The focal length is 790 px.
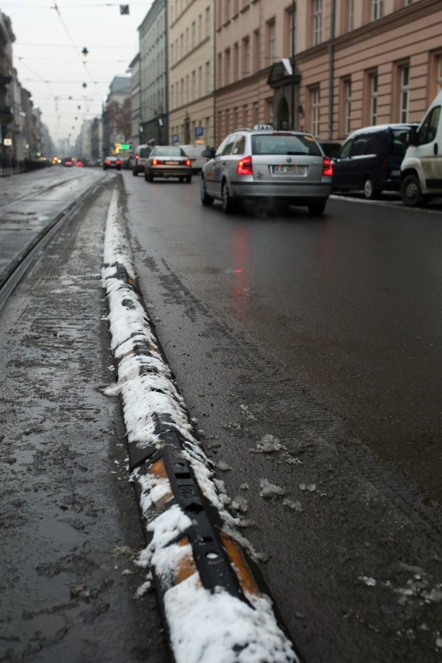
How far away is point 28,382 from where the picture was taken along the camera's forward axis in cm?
391

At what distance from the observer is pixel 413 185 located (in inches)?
675

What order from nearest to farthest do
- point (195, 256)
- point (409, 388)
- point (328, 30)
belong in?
1. point (409, 388)
2. point (195, 256)
3. point (328, 30)

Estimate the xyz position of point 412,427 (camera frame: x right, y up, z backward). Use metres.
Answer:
(0.81, -0.40, -3.31)

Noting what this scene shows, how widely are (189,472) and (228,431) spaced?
1.99ft

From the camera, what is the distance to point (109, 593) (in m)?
2.01

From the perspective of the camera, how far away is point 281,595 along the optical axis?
6.59ft

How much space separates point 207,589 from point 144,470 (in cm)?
89

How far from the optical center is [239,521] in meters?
2.42

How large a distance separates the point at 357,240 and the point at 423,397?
7.15 metres

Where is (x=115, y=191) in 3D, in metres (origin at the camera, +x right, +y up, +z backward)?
(-3.24, 4.30, -24.09)

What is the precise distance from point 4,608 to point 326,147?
2687 centimetres

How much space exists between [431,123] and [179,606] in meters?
15.6

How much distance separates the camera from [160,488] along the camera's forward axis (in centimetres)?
255

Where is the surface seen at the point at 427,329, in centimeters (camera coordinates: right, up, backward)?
(137, 1, -517)

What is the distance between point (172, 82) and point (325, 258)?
227 ft

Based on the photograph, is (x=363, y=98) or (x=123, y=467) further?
(x=363, y=98)

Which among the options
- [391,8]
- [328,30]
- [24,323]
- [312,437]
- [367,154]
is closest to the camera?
[312,437]

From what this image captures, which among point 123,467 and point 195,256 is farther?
point 195,256

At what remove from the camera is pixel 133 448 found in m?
2.97

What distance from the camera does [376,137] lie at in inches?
768

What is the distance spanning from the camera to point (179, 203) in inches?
726

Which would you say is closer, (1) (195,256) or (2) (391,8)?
(1) (195,256)
